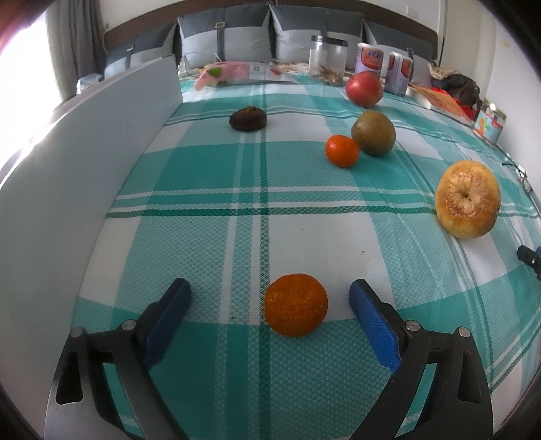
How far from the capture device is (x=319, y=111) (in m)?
0.27

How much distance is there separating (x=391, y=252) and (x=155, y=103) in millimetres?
317

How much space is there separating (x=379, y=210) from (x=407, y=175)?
0.243 feet

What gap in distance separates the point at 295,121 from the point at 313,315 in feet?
0.75

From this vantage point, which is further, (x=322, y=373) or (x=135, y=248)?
(x=135, y=248)

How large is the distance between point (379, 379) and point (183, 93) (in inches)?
20.34

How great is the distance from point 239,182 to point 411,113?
0.40 m

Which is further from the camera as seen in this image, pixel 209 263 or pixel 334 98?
pixel 334 98

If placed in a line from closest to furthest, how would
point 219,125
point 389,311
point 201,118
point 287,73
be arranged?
point 389,311
point 219,125
point 201,118
point 287,73

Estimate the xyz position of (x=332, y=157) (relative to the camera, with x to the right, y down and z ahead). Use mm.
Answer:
(58, -59, 175)

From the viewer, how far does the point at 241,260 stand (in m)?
0.13

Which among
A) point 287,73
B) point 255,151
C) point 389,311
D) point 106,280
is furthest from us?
point 287,73

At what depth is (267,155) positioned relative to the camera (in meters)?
0.19

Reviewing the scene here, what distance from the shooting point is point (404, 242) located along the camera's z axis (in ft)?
0.42

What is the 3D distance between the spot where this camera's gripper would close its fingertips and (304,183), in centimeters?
8.3

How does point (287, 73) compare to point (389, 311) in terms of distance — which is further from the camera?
point (287, 73)

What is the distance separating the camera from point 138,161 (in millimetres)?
200

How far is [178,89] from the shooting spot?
285 mm

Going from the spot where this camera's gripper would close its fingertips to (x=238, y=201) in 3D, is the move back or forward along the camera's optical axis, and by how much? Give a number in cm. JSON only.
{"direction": "forward", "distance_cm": 2.5}

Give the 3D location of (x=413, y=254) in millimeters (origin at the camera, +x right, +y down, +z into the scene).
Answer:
(104, 22, 122)

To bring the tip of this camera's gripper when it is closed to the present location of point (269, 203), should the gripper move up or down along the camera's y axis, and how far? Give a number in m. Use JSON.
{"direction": "up", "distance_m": 0.050}

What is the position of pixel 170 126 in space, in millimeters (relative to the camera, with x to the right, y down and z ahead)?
(-139, -140, 252)

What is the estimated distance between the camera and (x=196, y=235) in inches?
5.42

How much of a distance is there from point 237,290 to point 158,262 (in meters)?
0.06

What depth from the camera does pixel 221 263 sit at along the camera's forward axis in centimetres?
12.4

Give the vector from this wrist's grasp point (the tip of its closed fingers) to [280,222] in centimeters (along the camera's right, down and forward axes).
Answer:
(0.9, -3.6, 1.3)

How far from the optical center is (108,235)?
13.7cm
